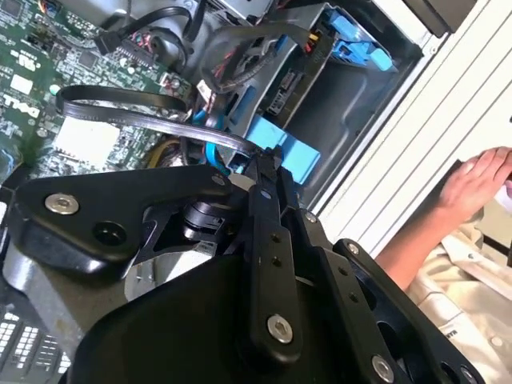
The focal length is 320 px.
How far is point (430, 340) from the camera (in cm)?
8.4
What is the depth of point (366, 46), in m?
0.199
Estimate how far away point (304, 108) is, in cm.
28.9
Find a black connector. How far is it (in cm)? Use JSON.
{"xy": [107, 42], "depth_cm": 24.9}
